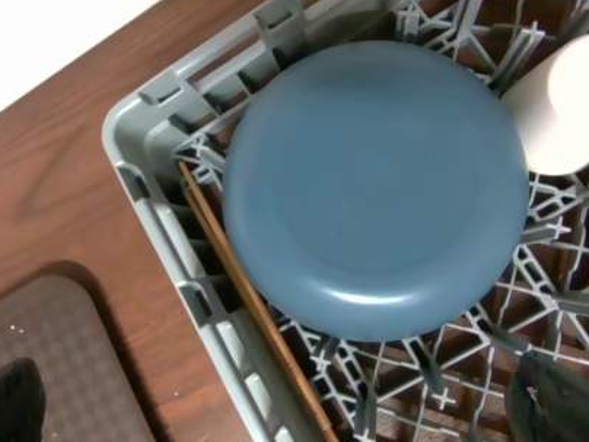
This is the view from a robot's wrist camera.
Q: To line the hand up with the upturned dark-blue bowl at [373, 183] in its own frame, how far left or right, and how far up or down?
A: 59 mm right, 20 mm down
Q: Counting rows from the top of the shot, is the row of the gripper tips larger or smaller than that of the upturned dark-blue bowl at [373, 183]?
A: Larger
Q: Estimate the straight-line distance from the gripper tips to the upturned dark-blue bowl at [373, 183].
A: Roughly 196 mm
